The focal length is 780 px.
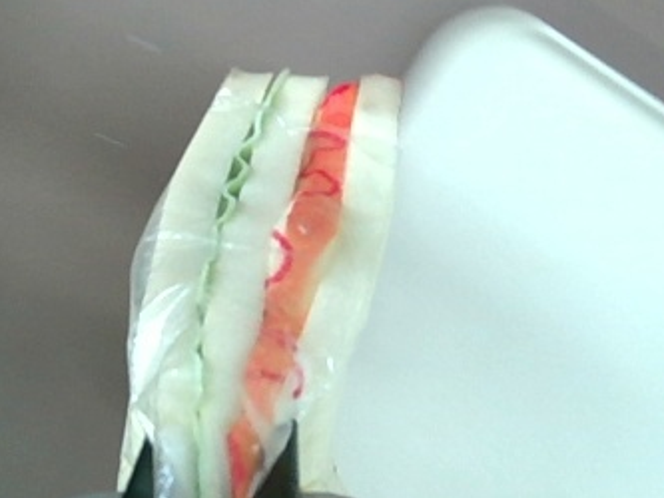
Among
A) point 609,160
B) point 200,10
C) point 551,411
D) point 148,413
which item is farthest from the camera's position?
point 551,411

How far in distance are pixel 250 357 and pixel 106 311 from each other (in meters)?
0.22

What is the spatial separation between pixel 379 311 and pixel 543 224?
82 mm

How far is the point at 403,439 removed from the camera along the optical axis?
376mm

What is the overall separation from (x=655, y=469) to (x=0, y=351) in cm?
31.8

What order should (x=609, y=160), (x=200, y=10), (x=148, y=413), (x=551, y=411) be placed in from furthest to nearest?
1. (x=551, y=411)
2. (x=609, y=160)
3. (x=200, y=10)
4. (x=148, y=413)

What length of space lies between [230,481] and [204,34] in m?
0.22

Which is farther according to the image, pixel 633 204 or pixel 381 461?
pixel 381 461

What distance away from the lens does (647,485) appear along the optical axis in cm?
39.5

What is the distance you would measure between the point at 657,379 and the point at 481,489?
9.8 cm

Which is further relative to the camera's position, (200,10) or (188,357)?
(200,10)

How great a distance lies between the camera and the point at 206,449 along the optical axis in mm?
134

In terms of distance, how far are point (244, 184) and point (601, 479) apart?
29.6 cm

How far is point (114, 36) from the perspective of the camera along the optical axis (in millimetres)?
306

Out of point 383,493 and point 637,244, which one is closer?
point 637,244

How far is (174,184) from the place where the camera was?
6.56 inches

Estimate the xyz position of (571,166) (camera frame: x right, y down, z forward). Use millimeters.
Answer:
(103, -36, 339)

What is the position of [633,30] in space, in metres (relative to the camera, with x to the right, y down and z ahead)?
(0.125, -0.091, 0.324)

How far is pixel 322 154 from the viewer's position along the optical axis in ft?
0.59

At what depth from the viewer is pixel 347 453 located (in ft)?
1.23

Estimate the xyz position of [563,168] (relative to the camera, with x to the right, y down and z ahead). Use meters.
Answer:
(0.099, -0.035, 0.339)

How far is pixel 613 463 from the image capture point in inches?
15.32

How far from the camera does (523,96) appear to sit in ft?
1.07
